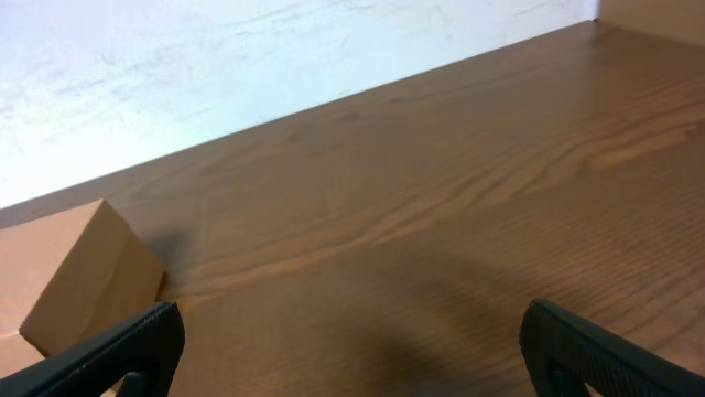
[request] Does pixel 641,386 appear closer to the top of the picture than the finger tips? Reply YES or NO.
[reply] NO
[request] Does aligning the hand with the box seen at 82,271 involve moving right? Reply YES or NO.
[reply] NO
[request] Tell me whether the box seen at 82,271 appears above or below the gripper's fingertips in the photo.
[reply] above
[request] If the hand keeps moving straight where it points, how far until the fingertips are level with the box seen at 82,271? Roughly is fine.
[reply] 14cm
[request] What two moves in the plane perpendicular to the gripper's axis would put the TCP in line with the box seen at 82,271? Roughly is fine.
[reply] 20cm left / 9cm down
